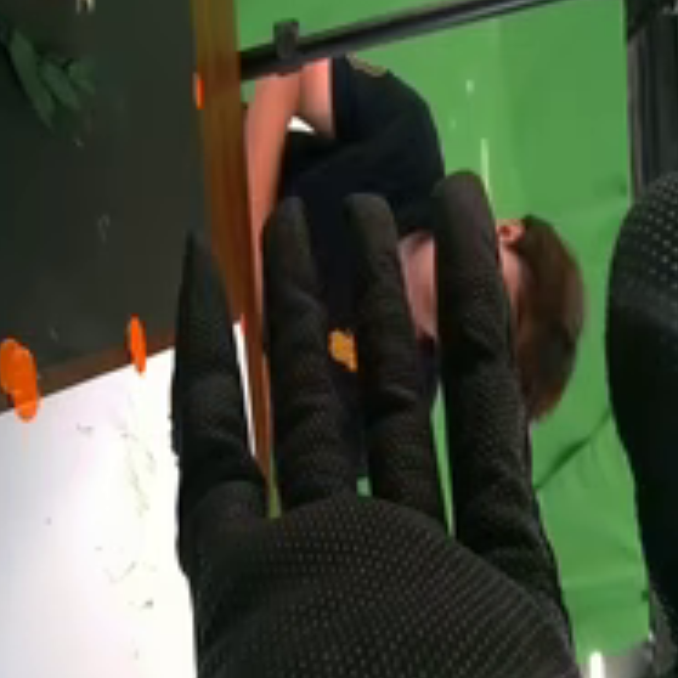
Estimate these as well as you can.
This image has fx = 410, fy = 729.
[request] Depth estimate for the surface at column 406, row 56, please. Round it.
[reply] Looks like 55 inches.
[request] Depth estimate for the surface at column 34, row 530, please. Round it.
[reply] Looks like 7 inches.
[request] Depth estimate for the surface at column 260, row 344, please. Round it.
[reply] Looks like 20 inches.
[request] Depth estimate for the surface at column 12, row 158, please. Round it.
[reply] Looks like 7 inches.
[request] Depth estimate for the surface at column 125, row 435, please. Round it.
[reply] Looks like 10 inches.
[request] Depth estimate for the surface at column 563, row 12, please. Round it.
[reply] Looks like 54 inches.
